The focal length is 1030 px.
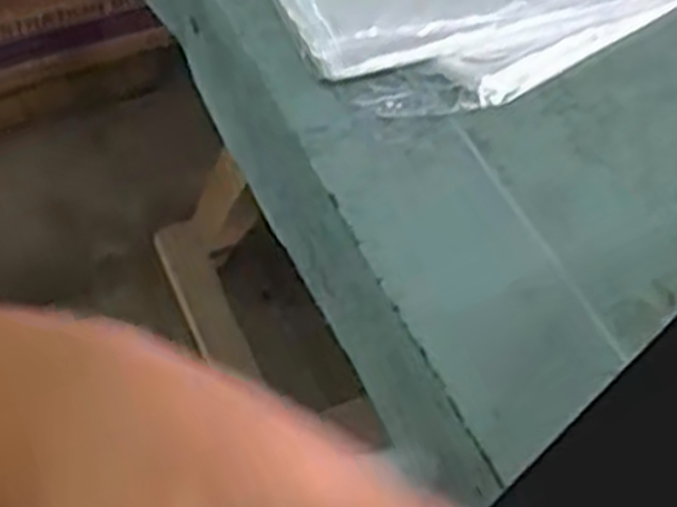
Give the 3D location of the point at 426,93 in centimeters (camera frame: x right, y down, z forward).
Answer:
(3.8, -7.0, 44.7)

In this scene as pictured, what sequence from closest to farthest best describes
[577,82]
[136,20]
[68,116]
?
[577,82], [136,20], [68,116]

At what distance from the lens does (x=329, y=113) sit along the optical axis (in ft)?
1.438

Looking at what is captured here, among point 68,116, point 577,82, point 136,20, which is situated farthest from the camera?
point 68,116

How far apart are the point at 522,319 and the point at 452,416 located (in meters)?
0.047

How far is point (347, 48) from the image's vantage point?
448 millimetres

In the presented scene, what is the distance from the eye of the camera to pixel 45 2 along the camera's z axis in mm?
1330

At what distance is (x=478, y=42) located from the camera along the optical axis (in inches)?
18.11

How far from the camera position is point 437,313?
38.4 centimetres

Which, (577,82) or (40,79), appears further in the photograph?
(40,79)

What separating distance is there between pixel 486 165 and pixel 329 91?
0.245 feet

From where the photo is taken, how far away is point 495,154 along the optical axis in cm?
43.7

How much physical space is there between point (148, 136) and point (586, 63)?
50.96 inches

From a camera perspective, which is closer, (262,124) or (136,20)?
(262,124)

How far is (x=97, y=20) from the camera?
1.384 meters

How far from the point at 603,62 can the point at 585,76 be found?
13 mm

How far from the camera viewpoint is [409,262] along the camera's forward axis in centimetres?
40.2

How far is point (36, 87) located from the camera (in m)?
1.461

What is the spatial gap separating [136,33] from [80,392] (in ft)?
4.328

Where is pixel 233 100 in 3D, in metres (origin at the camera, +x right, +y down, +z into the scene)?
(-0.052, -0.075, 0.501)

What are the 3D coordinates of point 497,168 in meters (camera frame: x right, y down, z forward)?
(0.067, -0.036, 0.433)

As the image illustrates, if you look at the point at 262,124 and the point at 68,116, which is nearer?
the point at 262,124
